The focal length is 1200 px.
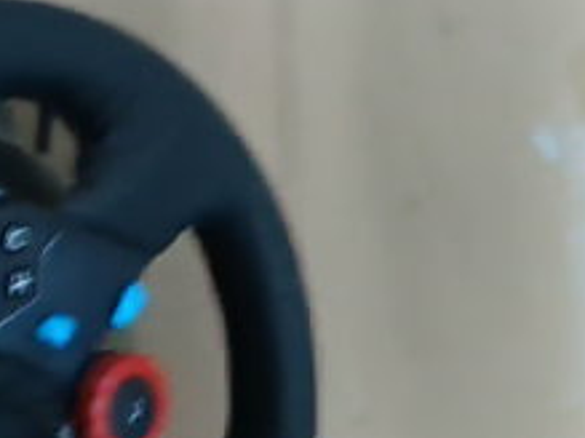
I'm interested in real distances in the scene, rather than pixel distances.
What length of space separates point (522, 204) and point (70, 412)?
0.224 metres

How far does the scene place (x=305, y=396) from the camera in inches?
17.00

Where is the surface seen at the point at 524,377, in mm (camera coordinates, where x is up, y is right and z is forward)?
(-66, 95, 530)

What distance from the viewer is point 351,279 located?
51.5cm

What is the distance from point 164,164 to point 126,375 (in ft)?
0.224

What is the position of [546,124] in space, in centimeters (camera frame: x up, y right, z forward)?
(3.8, 10.0, 50.8)

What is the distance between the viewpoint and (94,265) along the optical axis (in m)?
0.371

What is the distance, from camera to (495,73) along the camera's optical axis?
0.503m

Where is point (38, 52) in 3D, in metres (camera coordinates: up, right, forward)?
(0.047, -0.071, 0.333)

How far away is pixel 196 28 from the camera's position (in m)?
0.490

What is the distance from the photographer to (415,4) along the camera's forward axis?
495mm

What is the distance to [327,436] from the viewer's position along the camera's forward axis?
52.8cm

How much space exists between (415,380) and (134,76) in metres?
0.220

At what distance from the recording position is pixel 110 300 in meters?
0.378

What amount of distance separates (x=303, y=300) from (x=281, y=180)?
0.089m

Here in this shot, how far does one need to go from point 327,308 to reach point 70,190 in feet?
0.569

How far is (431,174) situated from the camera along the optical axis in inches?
20.03
